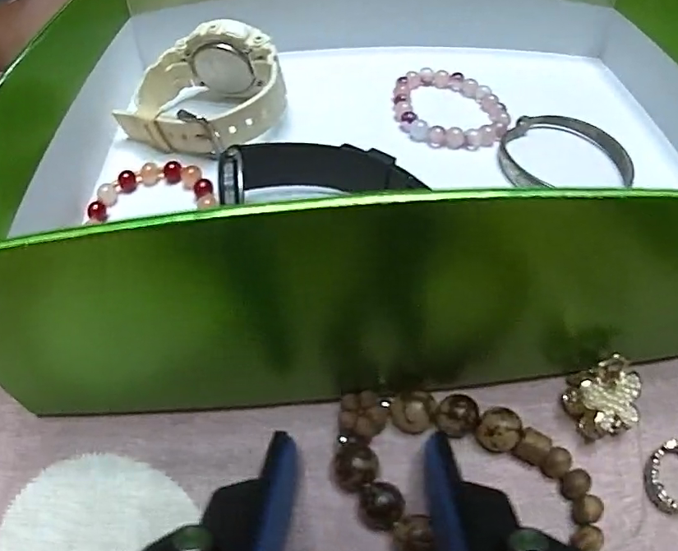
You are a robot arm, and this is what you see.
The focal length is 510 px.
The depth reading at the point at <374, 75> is 0.241 metres.
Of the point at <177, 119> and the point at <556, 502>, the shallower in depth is the point at <556, 502>.
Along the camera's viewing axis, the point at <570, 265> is 0.095 metres out.
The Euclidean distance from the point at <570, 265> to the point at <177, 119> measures 0.158 metres.
